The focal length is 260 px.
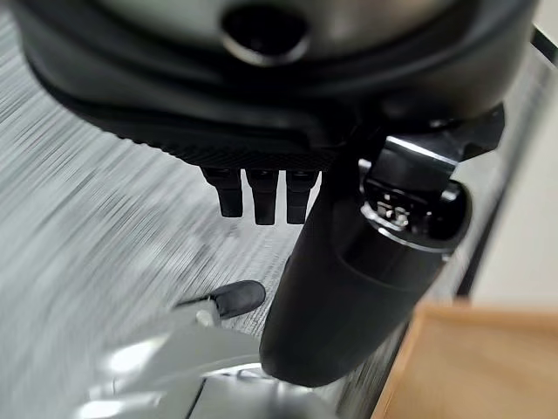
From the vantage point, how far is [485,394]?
34.7cm

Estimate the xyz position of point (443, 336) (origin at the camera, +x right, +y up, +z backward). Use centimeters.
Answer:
(26.9, -20.7, -47.0)

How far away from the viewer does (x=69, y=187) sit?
559 mm

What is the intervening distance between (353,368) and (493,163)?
0.903m

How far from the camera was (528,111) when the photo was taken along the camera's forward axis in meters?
0.830

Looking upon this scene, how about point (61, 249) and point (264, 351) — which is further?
point (61, 249)

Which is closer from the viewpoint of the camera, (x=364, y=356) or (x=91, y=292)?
(x=364, y=356)

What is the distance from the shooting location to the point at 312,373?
0.387ft

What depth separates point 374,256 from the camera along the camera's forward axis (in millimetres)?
73

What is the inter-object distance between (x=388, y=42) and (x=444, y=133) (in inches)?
1.14

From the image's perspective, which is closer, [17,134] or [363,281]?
[363,281]

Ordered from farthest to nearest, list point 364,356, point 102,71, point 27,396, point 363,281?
1. point 27,396
2. point 364,356
3. point 363,281
4. point 102,71

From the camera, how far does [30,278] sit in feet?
1.715

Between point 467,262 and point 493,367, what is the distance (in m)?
0.409

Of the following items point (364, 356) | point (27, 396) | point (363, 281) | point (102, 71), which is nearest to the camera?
point (102, 71)

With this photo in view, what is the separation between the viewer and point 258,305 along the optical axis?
22.58 inches

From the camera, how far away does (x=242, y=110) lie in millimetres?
63

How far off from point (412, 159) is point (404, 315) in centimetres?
5.4

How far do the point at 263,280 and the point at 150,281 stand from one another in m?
0.239

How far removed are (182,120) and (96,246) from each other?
62.3 cm

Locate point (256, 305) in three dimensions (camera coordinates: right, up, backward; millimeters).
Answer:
(-76, -187, -574)

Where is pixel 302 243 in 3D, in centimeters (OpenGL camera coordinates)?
(0.4, -0.8, -9.5)

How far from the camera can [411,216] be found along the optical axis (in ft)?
0.232
